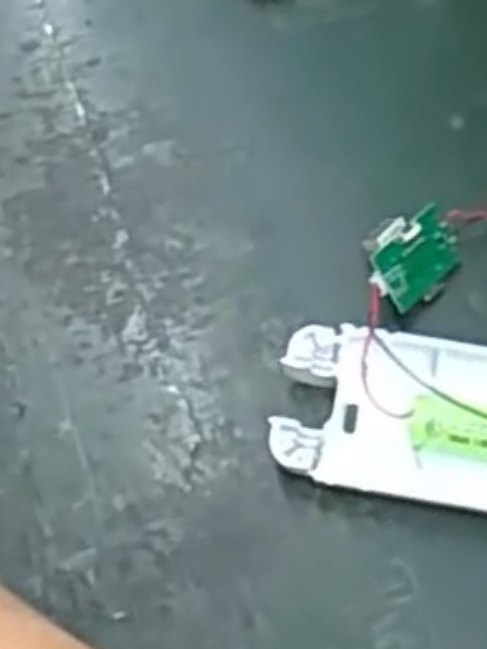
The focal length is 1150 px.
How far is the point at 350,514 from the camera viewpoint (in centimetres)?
32.5

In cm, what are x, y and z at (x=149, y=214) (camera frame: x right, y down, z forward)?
(-3.0, -3.5, 36.5)

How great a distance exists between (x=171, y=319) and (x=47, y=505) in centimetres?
6.2

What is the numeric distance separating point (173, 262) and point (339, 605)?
0.112 meters

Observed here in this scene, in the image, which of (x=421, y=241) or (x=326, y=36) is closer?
(x=421, y=241)

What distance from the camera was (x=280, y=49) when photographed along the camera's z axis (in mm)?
392

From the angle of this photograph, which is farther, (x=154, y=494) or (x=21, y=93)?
(x=21, y=93)

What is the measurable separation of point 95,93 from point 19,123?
26 millimetres

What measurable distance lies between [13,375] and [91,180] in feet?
0.220

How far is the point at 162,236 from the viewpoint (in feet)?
1.186

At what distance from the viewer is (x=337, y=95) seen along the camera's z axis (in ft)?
1.251

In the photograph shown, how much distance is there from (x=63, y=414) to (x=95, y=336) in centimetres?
2.5

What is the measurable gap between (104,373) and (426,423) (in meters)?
0.095

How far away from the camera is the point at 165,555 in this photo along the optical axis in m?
0.322

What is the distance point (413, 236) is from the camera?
337mm

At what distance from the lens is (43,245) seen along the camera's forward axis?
0.361m

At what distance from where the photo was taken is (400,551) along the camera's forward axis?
0.320 metres

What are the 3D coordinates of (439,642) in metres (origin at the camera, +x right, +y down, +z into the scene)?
(0.051, 0.082, 0.310)

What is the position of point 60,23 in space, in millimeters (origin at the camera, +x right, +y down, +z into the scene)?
(-64, -104, 396)

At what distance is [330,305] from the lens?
1.135 feet
